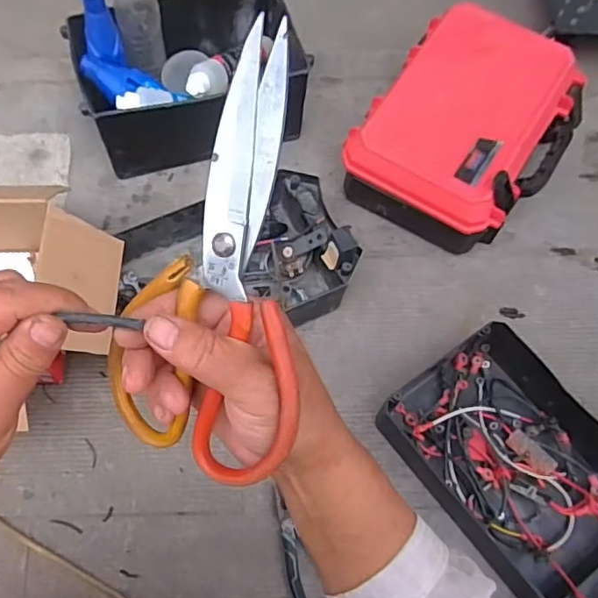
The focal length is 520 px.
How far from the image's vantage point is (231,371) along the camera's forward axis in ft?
0.775

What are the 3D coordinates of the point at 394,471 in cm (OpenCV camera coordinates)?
(13.0, 24.4, 69.2)

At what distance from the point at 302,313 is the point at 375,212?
8.31 inches

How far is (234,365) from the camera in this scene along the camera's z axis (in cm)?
23.7

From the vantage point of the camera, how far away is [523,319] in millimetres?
835

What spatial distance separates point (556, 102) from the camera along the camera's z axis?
2.965ft

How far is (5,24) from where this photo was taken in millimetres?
1053

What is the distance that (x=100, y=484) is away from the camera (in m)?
0.665

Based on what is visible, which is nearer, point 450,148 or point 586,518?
point 586,518

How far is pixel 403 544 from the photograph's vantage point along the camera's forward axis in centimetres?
27.9

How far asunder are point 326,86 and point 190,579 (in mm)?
855

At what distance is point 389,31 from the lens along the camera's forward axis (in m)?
1.134

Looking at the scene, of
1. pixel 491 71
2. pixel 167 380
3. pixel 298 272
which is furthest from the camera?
pixel 491 71

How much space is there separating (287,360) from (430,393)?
1.827 feet

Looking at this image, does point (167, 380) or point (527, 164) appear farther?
point (527, 164)

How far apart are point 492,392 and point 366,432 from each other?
0.188 m

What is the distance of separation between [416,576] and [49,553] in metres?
0.555

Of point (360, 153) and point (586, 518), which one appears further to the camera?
point (360, 153)

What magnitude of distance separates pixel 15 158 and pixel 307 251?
1.718ft

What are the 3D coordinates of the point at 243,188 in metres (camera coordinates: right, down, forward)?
(-0.025, -0.044, 0.241)

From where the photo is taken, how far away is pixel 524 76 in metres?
0.893

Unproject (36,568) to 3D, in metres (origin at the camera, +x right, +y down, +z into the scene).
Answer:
(-0.348, 0.357, 0.606)

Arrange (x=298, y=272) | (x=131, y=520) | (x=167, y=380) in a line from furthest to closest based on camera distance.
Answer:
(x=298, y=272) → (x=131, y=520) → (x=167, y=380)
